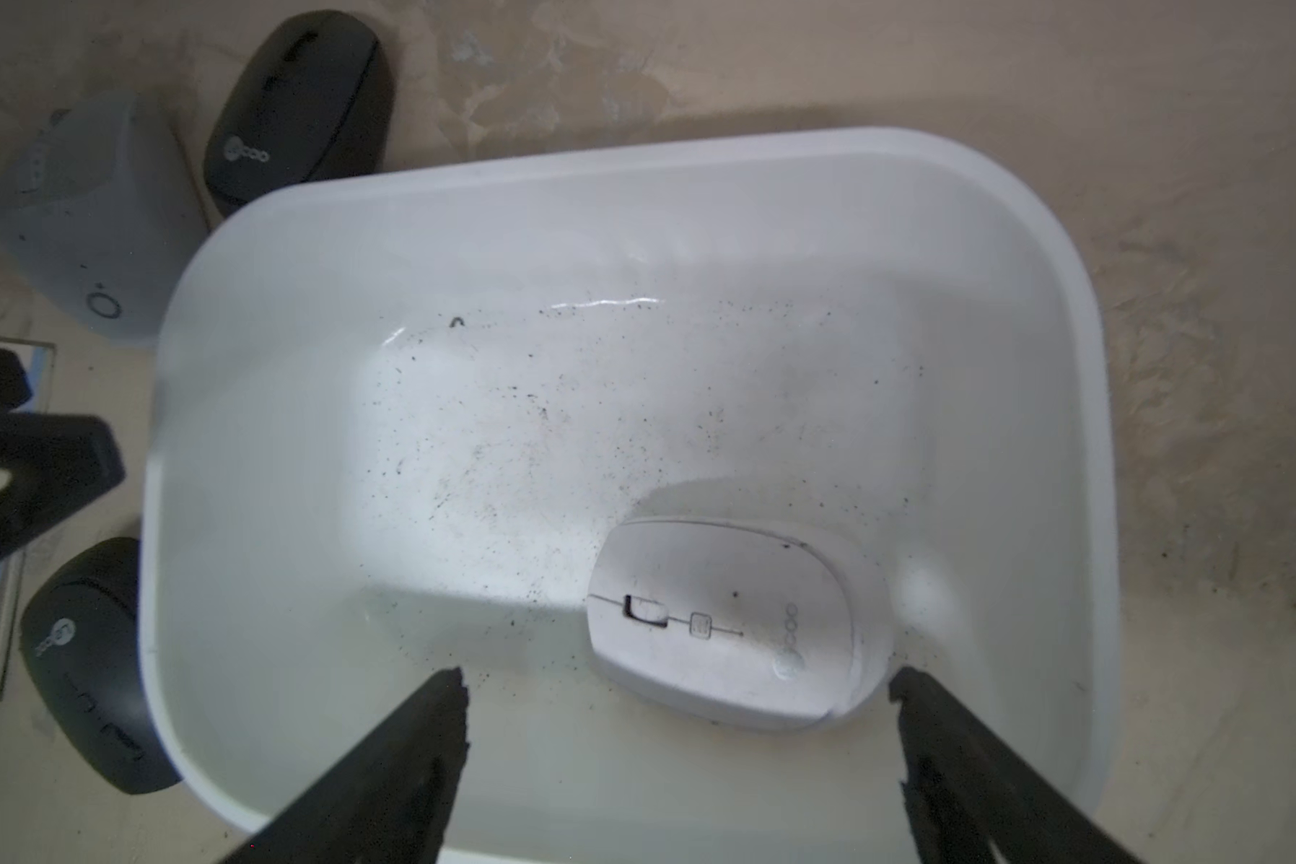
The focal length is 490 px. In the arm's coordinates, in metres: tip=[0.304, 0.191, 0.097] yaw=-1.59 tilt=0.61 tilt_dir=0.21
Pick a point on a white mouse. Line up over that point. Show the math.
White mouse: pixel (739, 618)
Spot straight below the gripper: (710, 629)
Gap right in the image ~ 0.009 m
Gap up in the image ~ 0.003 m
Image right, in the arm's axes = (cos(yaw), sin(yaw)) = (cos(-1.59), sin(-1.59)) = (-0.019, -1.000)
Image up, in the arm's axes = (-sin(yaw), cos(yaw)) = (1.000, -0.019)
Move = gap right * image right + gap up * image up = 0.009 * (-0.019, -1.000) + 0.003 * (1.000, -0.019) = (0.003, -0.009) m
Goal = tip + move = (0.304, 0.191) + (0.003, -0.009) = (0.307, 0.182) m
Length of the move = sqrt(0.003**2 + (-0.009)**2) = 0.009 m
Lined up before moving (within 0.02 m)? 0.009 < 0.02, so yes
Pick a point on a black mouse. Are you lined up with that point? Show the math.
Black mouse: pixel (306, 113)
Spot straight below the gripper: (710, 629)
Gap right in the image ~ -0.161 m
Gap up in the image ~ 0.177 m
Image right, in the arm's axes = (cos(yaw), sin(yaw)) = (cos(-1.59), sin(-1.59)) = (-0.019, -1.000)
Image up, in the arm's axes = (-sin(yaw), cos(yaw)) = (1.000, -0.019)
Move = gap right * image right + gap up * image up = -0.161 * (-0.019, -1.000) + 0.177 * (1.000, -0.019) = (0.180, 0.158) m
Goal = tip + move = (0.304, 0.191) + (0.180, 0.158) = (0.484, 0.349) m
Length of the move = sqrt(0.180**2 + 0.158**2) = 0.240 m
Lined up (within 0.02 m)? 0.240 >= 0.02, so no
